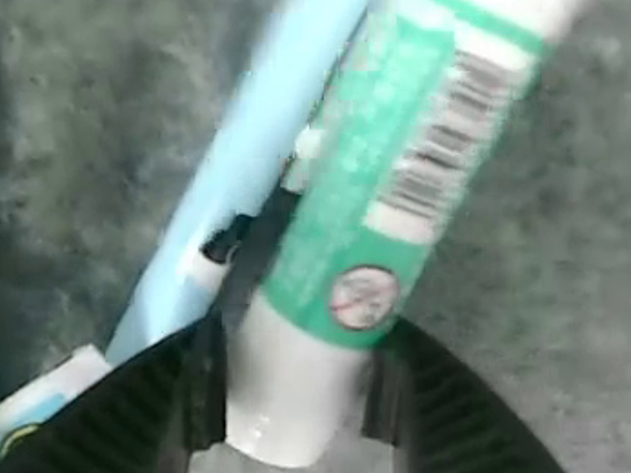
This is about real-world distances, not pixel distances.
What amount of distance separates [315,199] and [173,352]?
3.0cm

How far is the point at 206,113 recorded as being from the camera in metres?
0.12

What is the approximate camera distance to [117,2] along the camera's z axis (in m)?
0.12

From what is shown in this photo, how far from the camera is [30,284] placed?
0.428 ft

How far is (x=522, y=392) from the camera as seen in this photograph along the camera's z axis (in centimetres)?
13.4

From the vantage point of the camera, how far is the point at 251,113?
0.11 m

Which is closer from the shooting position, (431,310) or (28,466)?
(28,466)

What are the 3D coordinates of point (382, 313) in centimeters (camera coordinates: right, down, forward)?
(0.9, 1.1, 11.5)

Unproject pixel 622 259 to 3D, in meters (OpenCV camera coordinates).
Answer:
(0.047, 0.003, 0.127)

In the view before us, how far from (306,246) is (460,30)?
0.04 meters

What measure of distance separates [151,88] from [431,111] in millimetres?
43

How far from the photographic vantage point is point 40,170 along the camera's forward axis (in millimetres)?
124

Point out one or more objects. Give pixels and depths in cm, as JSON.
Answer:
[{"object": "round white-and-green tube", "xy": [390, 162], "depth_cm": 10.5}, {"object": "pale blue pen", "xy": [299, 55], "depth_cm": 10.9}]

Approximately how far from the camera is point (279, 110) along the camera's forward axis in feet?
0.37

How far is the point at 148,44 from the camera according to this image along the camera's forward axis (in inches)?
4.65

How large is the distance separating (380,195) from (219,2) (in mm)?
37

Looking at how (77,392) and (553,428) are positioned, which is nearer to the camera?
(77,392)
